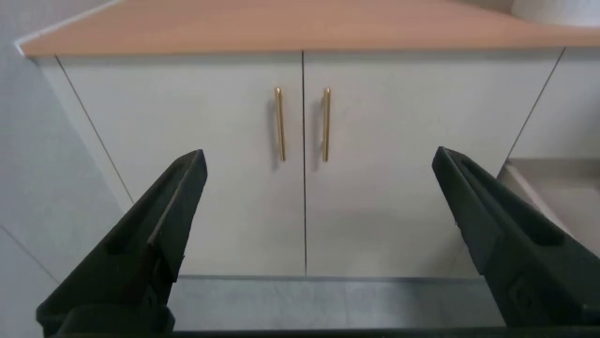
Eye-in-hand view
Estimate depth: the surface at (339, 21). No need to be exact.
Around 22 in.
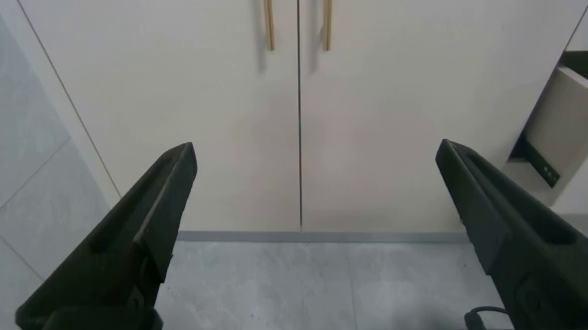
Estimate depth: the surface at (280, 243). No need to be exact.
Around 35 in.
